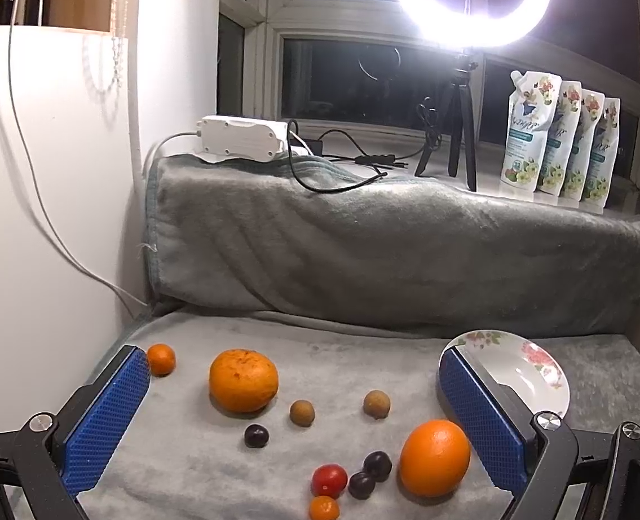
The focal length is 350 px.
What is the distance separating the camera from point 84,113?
28.7cm

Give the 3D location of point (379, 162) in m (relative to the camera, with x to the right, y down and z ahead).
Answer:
(0.101, -0.162, 0.560)

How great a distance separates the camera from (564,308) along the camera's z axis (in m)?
0.443

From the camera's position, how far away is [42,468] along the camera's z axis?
0.149 feet

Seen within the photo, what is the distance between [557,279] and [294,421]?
1.342 ft

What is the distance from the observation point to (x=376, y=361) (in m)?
0.417

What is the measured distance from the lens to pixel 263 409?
341mm

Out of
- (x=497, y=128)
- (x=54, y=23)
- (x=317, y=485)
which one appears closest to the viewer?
(x=317, y=485)

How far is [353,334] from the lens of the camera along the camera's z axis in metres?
0.472

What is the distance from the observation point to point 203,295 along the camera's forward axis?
1.474 ft

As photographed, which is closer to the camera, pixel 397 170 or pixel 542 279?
pixel 542 279

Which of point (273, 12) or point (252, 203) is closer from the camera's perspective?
point (252, 203)

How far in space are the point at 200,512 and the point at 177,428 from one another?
0.329ft

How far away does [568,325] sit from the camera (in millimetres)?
454

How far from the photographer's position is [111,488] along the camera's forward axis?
217mm

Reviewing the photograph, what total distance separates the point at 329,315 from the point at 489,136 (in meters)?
0.964

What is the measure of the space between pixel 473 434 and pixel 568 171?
67.5cm

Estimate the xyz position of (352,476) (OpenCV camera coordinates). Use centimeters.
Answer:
(3.2, 19.2, 26.4)

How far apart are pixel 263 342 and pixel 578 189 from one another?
2.100ft

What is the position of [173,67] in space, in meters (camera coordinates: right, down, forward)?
(-0.225, -0.302, 0.446)

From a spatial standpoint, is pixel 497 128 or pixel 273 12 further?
pixel 497 128

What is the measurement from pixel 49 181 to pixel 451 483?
1.510 feet

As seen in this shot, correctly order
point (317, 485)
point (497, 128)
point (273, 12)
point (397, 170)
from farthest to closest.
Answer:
point (497, 128) → point (273, 12) → point (397, 170) → point (317, 485)
